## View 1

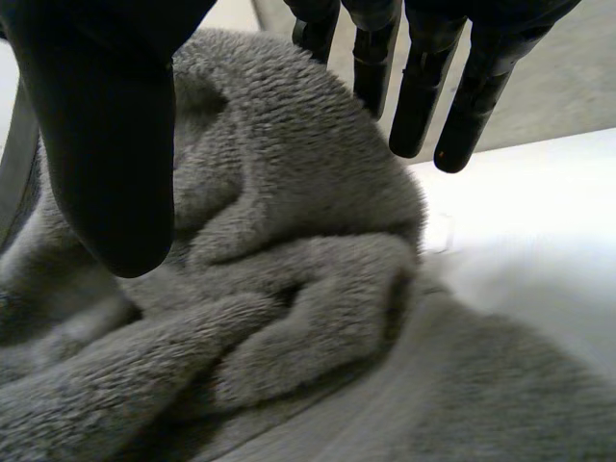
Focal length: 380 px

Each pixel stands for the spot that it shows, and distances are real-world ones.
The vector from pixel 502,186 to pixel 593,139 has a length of 12.0 cm.
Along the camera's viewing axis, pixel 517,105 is 50.8 cm out.
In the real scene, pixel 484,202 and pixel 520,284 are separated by 15.0 cm, point to point.
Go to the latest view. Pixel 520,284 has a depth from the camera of 31.0 cm.
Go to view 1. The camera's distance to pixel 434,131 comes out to 60.7 cm.
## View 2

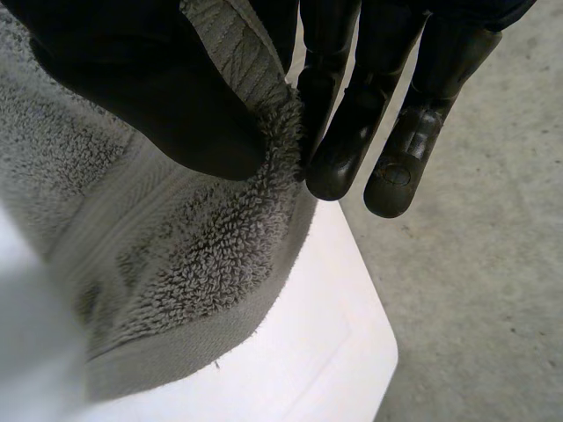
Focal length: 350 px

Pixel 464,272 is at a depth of 63.6 cm.
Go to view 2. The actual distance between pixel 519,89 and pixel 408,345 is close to 51.8 cm.
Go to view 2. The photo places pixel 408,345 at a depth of 71.3 cm.
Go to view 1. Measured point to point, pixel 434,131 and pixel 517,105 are 12.7 cm apart.
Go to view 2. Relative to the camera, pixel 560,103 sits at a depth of 53.0 cm.
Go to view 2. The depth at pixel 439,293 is 66.5 cm.
